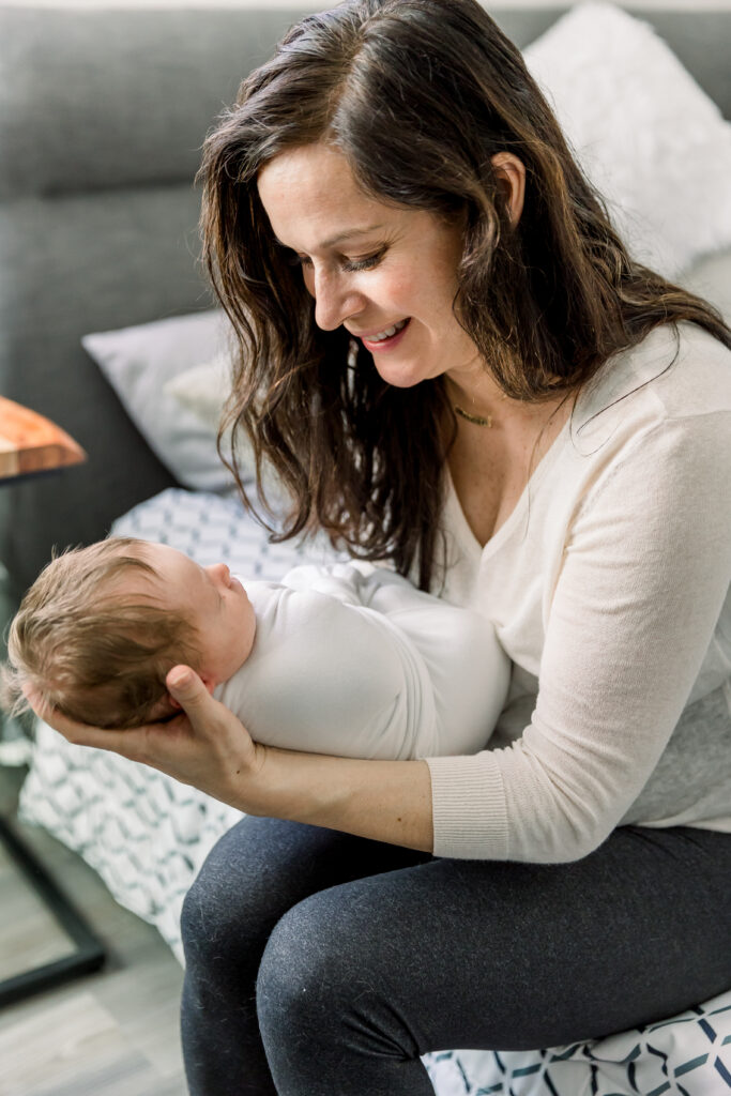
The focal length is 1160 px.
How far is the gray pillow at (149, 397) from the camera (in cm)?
194.9
